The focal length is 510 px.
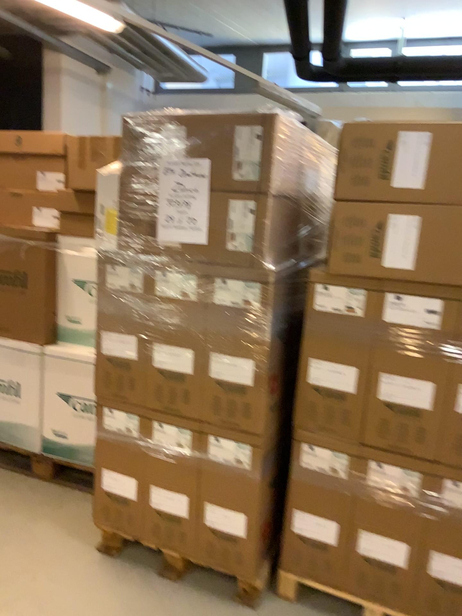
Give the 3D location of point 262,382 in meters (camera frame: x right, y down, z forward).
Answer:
(0.12, 0.30, 1.90)

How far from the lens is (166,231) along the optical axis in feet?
6.27

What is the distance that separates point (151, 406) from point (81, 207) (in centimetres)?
117

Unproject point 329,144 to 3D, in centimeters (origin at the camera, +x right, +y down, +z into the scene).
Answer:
(35, -55, 179)

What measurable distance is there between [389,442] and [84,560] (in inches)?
55.8

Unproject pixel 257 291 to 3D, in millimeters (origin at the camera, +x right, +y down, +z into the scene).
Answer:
(98, -36, 1830)

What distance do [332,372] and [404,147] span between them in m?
0.83

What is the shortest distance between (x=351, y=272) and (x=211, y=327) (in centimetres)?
54

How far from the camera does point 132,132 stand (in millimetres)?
1911

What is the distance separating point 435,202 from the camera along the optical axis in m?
1.66

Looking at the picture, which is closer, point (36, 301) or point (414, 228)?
point (414, 228)

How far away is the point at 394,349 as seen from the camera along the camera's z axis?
179 cm

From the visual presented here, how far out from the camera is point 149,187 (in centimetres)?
191

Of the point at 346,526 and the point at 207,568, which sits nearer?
the point at 346,526

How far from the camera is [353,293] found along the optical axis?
5.96 feet

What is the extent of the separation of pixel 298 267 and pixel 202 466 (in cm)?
88

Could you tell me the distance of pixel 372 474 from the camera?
1.89 m

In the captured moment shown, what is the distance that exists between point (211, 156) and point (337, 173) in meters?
0.44

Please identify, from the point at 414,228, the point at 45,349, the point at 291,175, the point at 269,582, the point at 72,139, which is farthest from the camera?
the point at 45,349

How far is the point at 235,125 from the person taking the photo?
1.75 metres

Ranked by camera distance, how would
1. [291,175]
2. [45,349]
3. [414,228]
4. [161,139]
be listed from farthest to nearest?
1. [45,349]
2. [291,175]
3. [161,139]
4. [414,228]

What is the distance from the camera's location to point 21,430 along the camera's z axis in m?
2.90

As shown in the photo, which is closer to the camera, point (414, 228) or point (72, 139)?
point (414, 228)
